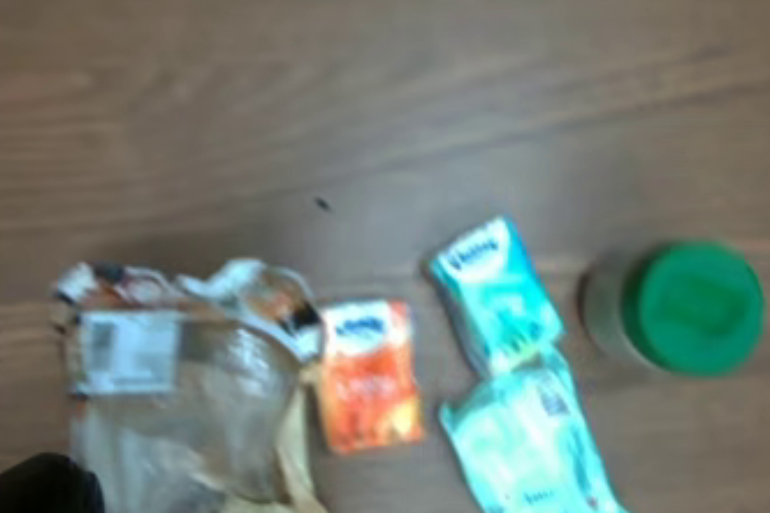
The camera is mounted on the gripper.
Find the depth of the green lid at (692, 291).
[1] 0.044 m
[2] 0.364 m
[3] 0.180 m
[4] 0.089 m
2
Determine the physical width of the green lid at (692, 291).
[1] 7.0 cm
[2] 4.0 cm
1
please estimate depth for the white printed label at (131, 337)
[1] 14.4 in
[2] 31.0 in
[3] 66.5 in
1
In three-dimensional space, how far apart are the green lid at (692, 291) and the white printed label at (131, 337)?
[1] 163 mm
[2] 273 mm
2
